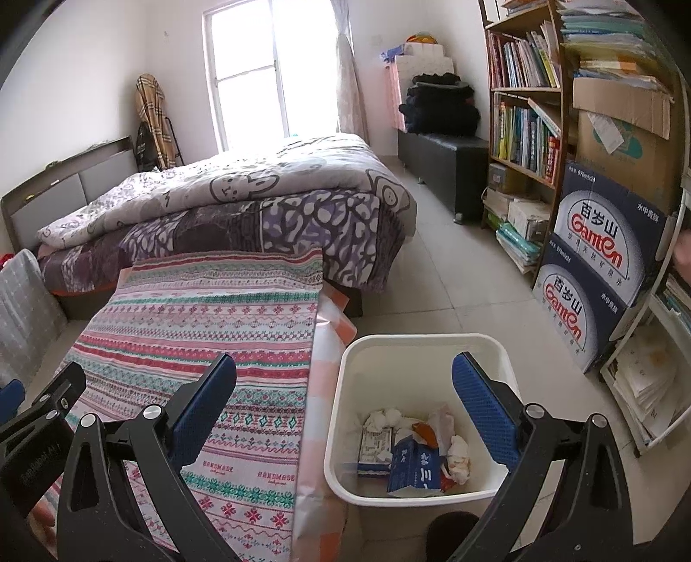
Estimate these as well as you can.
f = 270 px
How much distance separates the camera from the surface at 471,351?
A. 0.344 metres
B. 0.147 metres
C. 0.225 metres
A.
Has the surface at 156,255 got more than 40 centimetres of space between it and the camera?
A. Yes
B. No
A.
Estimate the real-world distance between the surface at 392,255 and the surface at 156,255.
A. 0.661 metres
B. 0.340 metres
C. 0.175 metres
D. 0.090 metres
A.
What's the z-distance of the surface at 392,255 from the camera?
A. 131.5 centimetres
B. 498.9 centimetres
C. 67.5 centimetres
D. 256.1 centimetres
C.
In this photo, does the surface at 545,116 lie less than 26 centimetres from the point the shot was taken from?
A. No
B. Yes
A.
